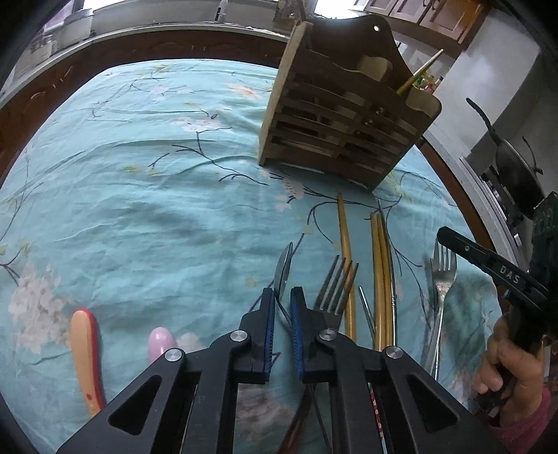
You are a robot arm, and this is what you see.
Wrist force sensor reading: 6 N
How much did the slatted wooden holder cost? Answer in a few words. Can't tell from the photo.
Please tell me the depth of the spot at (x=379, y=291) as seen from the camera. The camera is 179 mm from the spot at (x=379, y=291).
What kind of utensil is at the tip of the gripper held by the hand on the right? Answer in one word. Fork
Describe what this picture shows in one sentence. Black grippers reach over a table with a teal floral cloth, where forks, wooden sticks and other utensils lie near a slatted wooden holder.
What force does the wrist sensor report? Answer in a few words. 6 N
